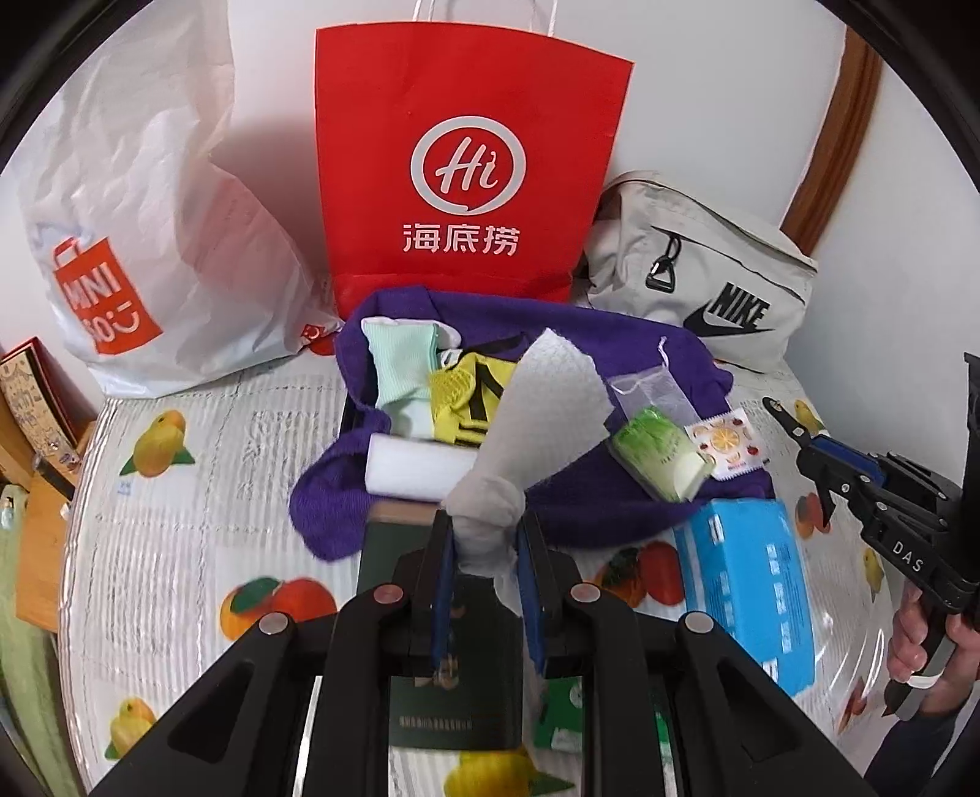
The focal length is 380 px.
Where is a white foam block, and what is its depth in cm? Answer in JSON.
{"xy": [416, 469], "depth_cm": 18.9}
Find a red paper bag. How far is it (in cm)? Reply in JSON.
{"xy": [466, 171], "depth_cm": 23.3}
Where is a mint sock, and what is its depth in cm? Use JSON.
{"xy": [400, 362], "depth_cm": 26.7}
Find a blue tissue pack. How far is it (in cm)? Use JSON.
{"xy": [748, 577], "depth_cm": 18.3}
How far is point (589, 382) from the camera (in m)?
0.12
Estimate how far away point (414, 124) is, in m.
0.20
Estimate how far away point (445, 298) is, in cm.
32.1
